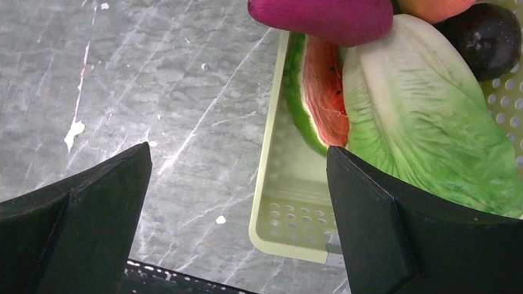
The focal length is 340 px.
(1) Straight-line distance, gripper fingertips to the perforated tray @ (292,215)? (in centimetres)
Solution: 18.5 centimetres
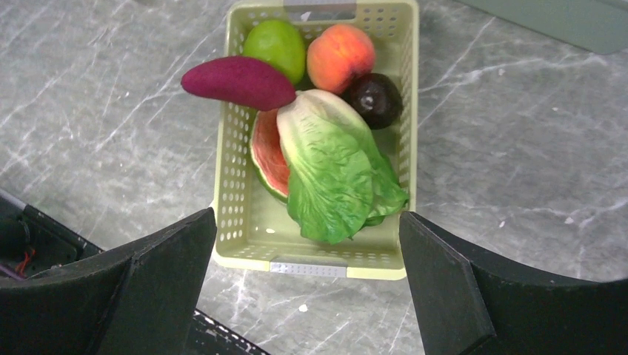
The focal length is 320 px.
(2) Straight-line distance, gripper fingertips to the orange-red fruit @ (341,52)? (in centimetres)
Solution: 25.4 centimetres
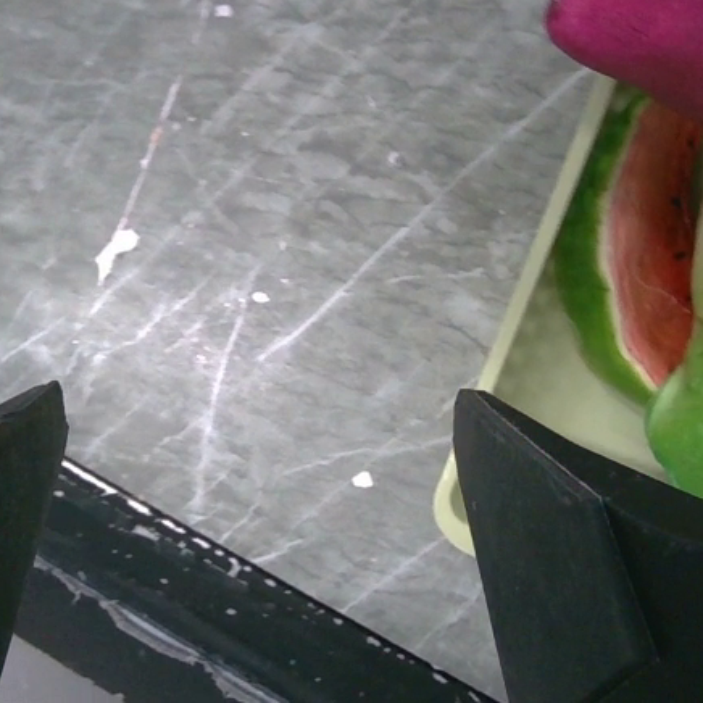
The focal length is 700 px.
(3) Straight-line distance, gripper fingertips to the red watermelon slice? (in centimetres)
Solution: 19.3 centimetres
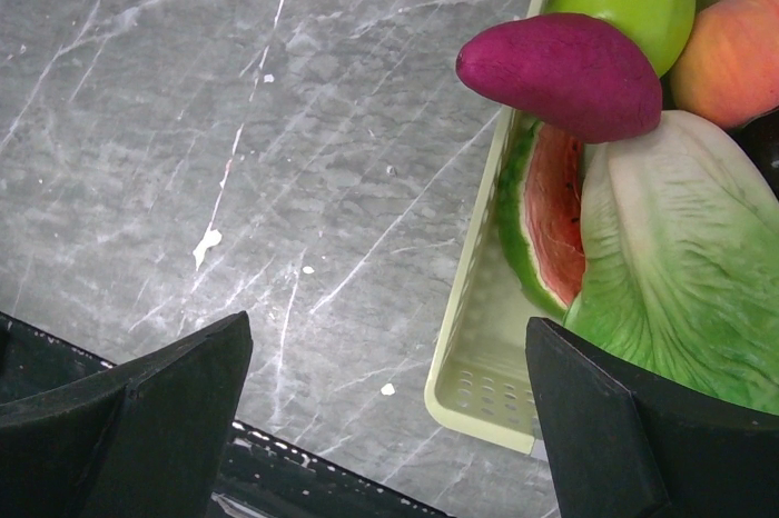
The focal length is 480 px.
(4) Straight-line distance, gripper fingertips to the perforated tray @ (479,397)? (in centimetres)
Solution: 16.5 centimetres
